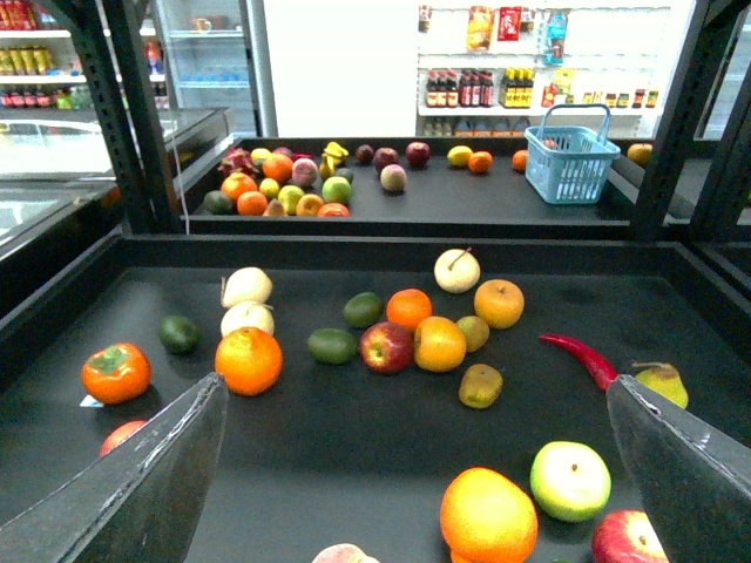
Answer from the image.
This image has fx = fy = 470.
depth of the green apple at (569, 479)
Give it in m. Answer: 0.512m.
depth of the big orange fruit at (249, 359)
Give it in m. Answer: 0.663m.
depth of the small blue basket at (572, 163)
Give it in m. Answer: 1.406m.
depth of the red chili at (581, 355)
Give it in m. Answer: 0.769m.
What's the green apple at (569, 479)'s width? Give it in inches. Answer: 3.5in.
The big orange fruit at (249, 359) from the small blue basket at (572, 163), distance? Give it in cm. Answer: 117.3cm.
